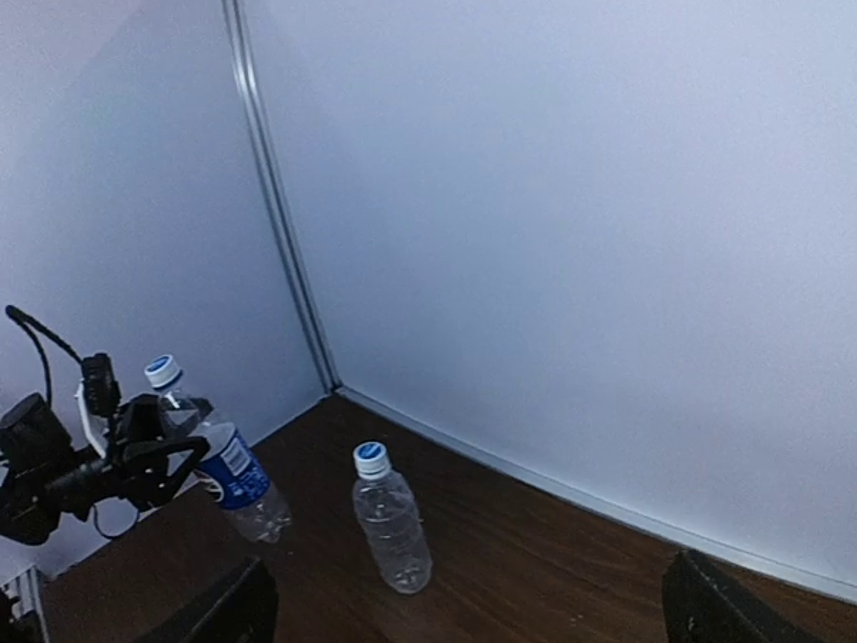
Would moving the gripper right in the camera's view bring it closer to the bottle at (x=385, y=501)?

no

Would you agree or disagree with calling it a mistake to say the cap at (x=372, y=461) is left of the gripper from the camera's view?

disagree

